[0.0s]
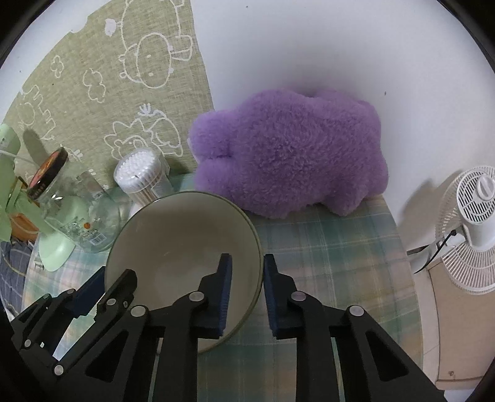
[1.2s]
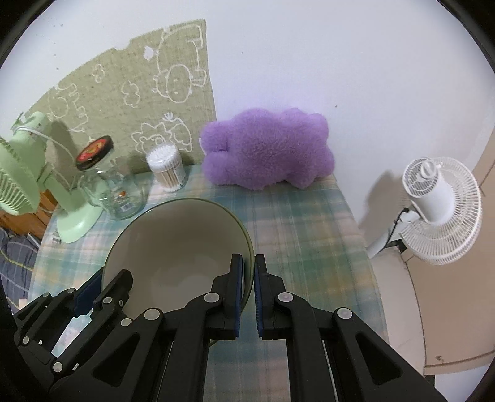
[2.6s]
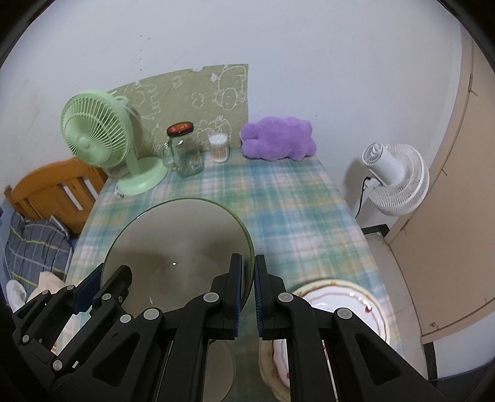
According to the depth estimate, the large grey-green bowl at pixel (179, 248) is 172 mm from the camera.
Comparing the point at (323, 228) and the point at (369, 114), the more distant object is the point at (369, 114).
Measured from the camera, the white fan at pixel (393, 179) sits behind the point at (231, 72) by 87 mm.
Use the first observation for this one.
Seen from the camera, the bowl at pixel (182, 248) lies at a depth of 166 mm.
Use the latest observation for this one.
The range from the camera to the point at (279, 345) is 200 mm.
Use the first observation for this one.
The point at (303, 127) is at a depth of 146 mm.
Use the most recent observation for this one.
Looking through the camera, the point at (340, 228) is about 384 mm away.
